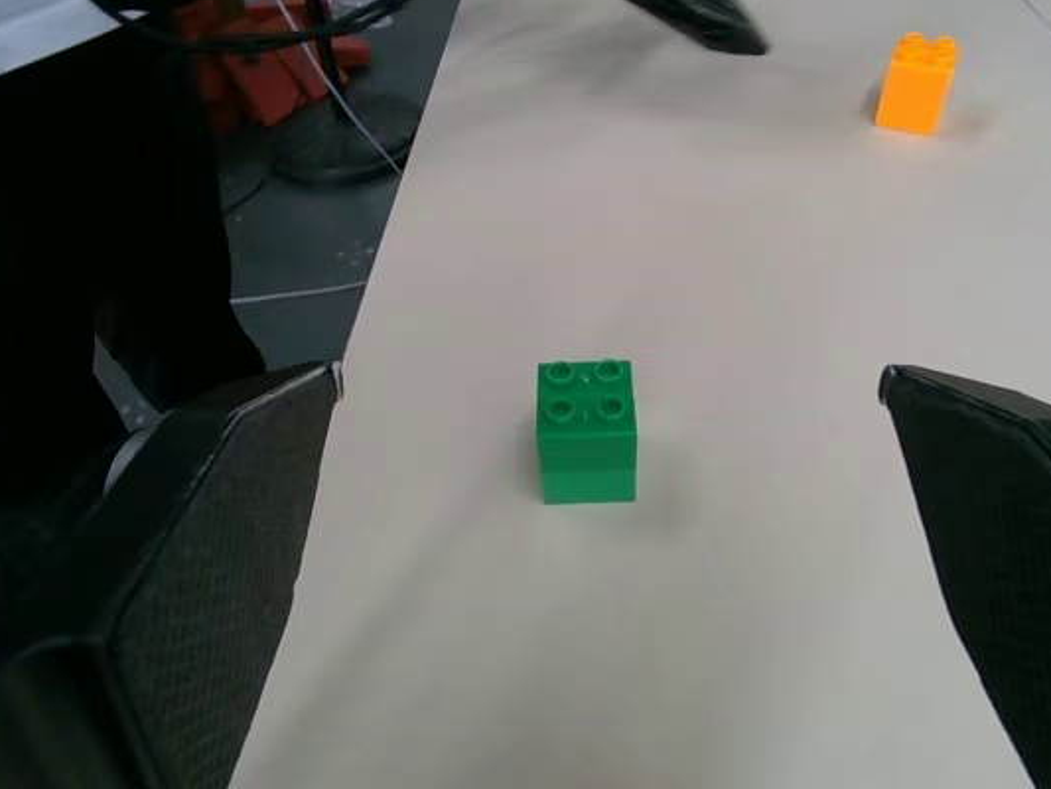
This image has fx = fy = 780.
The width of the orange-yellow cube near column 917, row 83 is 3.3cm.
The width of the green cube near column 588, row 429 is 2.9cm.
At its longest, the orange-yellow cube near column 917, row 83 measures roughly 4.8cm.
